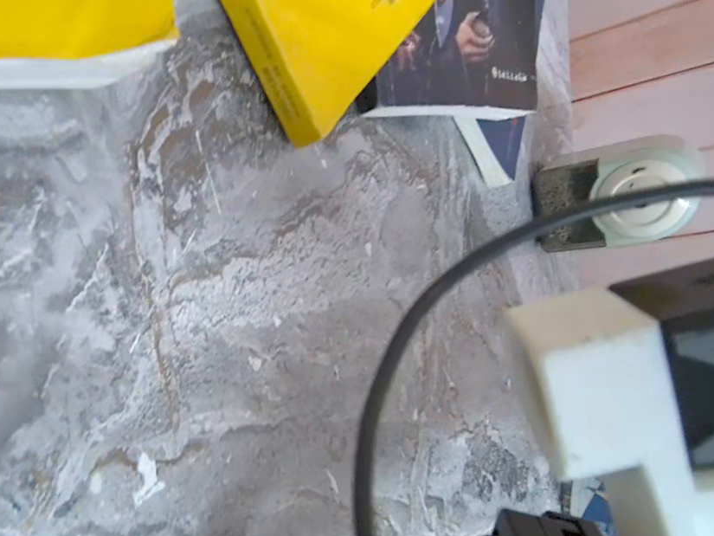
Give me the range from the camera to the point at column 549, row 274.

521 millimetres

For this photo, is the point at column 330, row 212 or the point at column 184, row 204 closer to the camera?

The point at column 184, row 204

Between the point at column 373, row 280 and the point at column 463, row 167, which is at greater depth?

The point at column 463, row 167

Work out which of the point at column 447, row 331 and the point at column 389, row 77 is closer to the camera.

The point at column 389, row 77

